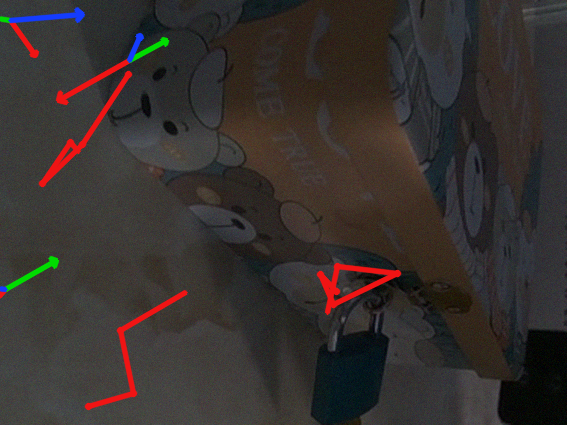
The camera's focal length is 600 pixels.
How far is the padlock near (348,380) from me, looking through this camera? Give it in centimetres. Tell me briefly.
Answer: Close to 17.8cm.
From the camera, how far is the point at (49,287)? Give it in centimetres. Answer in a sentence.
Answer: I'd estimate 13.2cm.
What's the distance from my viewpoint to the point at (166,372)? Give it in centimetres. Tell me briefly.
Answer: Around 16.1cm.
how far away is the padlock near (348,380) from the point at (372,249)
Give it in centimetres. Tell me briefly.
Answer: 4.4cm or so.
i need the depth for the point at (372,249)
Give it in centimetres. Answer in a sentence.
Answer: I'd estimate 16.1cm.
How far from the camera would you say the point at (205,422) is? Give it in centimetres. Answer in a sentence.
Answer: The camera is 17.5cm from the point at (205,422).
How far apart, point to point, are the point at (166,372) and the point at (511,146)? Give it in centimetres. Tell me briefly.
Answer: Roughly 13.8cm.
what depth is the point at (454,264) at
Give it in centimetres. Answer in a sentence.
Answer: The camera is 15.2cm from the point at (454,264).
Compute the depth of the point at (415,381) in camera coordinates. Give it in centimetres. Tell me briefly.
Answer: 33.6cm or so.
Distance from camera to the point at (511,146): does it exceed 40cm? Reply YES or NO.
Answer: NO
